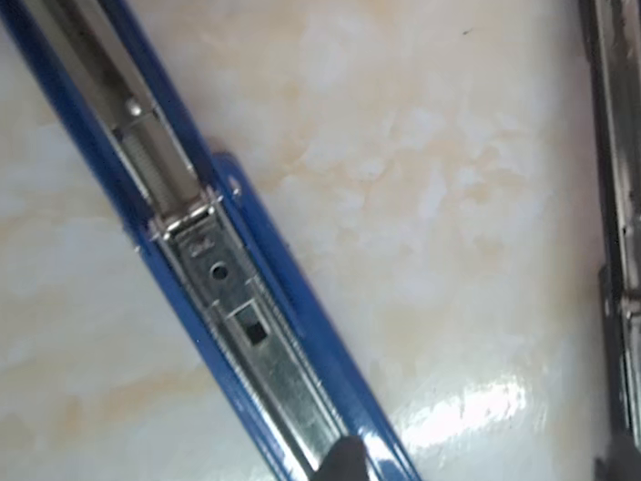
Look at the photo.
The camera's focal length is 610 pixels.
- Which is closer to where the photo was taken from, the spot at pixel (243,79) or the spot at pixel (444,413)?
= spot at pixel (243,79)
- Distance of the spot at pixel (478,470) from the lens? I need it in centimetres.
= 23.1
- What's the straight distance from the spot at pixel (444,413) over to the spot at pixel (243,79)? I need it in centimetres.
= 12.5
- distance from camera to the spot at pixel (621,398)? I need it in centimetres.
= 22.0
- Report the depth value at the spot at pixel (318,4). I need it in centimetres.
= 18.1
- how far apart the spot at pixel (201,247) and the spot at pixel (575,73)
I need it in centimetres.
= 13.5
